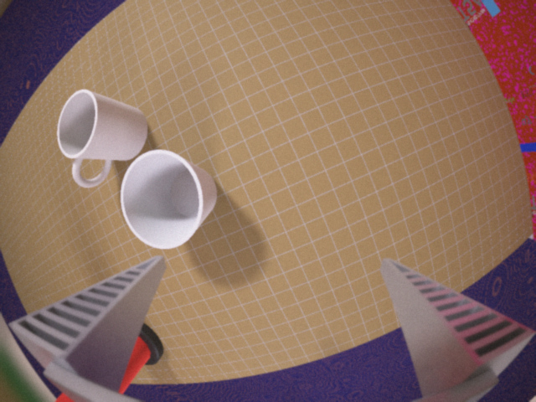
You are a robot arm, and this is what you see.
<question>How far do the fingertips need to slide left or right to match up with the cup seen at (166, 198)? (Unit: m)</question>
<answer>0.127 metres to the left</answer>
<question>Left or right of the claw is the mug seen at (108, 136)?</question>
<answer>left</answer>
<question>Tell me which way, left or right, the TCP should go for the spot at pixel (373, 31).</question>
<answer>right</answer>
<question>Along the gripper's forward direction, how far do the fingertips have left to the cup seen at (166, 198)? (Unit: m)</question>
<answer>0.158 metres</answer>
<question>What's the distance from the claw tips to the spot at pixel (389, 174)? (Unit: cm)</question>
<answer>20.6 centimetres</answer>
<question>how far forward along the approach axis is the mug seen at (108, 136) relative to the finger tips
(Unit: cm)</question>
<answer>12.4 centimetres</answer>
